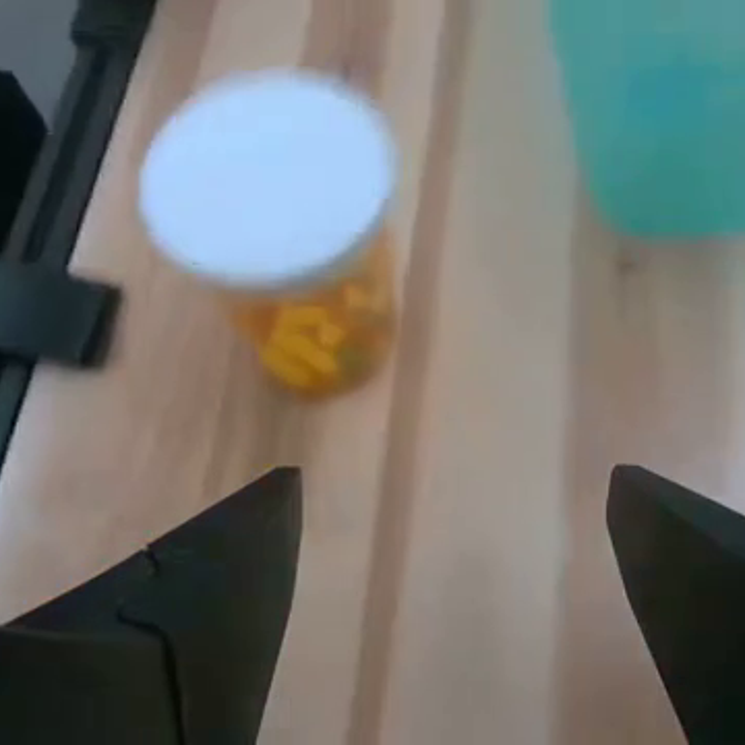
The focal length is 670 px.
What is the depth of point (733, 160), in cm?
18.1
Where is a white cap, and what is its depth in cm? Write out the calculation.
Position in the image: (270, 166)
Endpoints: (141, 180), (394, 180)
Span in pixels = 394 - 141 = 253 px
True span ≈ 4.4 cm
Depth = focal length · true span / span in pixels = 670 · 4.4 / 253 = 11.7 cm
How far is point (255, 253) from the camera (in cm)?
11.1
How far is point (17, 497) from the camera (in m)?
0.167
